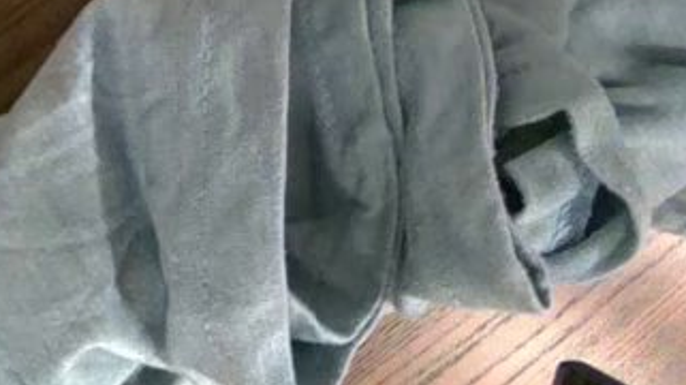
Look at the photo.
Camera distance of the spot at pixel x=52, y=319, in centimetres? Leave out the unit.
14.6

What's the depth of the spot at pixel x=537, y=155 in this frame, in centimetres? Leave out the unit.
16.3

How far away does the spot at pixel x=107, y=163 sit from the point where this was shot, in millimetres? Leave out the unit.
144

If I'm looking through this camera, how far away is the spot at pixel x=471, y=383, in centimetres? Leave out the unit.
25.1

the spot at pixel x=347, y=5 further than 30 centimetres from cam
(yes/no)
No.

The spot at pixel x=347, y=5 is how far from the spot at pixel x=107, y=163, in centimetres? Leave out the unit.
6.2

